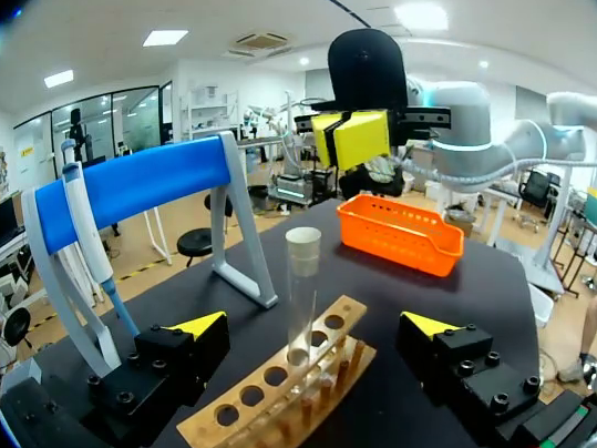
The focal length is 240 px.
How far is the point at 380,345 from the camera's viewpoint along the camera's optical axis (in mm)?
294

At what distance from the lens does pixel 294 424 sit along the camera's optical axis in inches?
7.08

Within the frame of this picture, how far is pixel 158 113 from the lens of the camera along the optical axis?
4572mm

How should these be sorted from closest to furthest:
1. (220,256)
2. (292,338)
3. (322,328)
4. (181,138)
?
(292,338)
(322,328)
(220,256)
(181,138)

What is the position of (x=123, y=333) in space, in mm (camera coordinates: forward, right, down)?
(287, -303, 182)

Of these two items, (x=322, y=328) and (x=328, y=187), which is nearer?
(x=322, y=328)

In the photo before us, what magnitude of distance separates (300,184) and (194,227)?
4.227 ft

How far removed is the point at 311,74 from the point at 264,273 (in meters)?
6.660

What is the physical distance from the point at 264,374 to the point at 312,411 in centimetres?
8.3

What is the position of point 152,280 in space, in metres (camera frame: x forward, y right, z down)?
(1.576, -1.170, 0.434)

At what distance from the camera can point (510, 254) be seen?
1.552 ft

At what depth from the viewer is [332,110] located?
7.70 inches

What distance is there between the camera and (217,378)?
0.247 meters

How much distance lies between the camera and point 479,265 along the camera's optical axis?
0.445 metres

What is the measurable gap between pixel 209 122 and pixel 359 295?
16.134 feet

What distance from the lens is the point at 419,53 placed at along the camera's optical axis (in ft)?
9.822

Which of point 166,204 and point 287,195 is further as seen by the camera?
point 166,204

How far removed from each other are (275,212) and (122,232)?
77.96 inches

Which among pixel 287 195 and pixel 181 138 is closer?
pixel 287 195

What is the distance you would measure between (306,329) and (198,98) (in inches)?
196.56

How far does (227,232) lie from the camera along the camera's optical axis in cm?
229.8

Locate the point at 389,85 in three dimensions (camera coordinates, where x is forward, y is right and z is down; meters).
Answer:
(0.163, 0.075, -0.117)

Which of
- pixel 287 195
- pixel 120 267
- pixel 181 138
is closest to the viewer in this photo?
pixel 120 267
